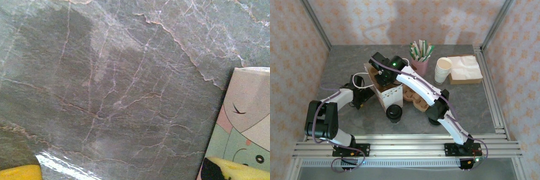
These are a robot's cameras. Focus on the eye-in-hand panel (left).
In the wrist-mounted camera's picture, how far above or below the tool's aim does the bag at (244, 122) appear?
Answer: 0.8 inches up
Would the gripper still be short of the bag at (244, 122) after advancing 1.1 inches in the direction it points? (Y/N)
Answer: N
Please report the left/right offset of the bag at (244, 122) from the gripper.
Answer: 2.6 inches right
